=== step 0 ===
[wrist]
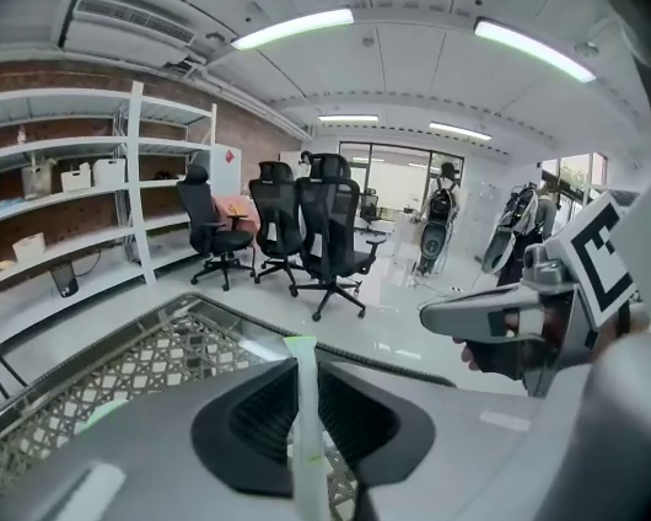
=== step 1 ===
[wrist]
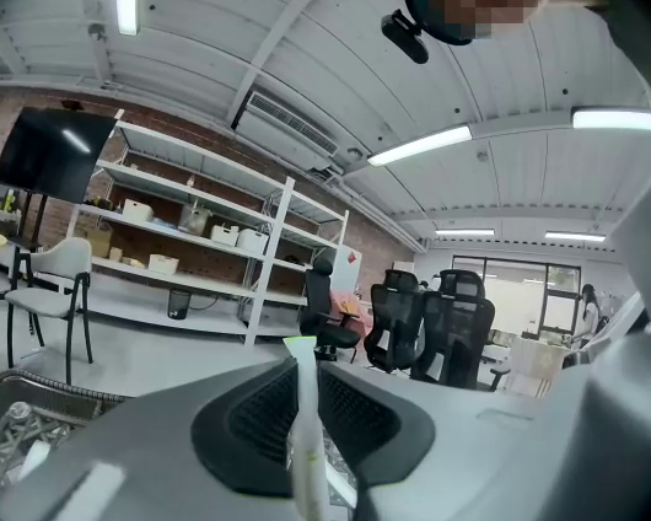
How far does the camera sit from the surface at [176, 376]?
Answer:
Its depth is about 0.9 m.
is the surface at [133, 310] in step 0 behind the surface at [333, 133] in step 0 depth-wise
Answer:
No.
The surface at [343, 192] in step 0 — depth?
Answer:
It's about 1.1 m away.
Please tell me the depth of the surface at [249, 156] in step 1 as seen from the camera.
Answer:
It's 2.4 m away.
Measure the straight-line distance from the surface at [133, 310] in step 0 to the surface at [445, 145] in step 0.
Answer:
Roughly 6.7 m in a straight line.
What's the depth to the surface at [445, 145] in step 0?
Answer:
Approximately 4.1 m.
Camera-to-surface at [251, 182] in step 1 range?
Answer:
The surface at [251, 182] in step 1 sits about 2.0 m away.
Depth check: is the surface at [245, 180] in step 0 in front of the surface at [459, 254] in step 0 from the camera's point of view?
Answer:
Yes.
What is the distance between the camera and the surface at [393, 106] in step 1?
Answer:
About 1.7 m.
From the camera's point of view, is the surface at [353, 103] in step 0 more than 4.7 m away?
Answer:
No.
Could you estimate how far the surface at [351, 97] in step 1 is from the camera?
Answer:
Roughly 1.7 m.
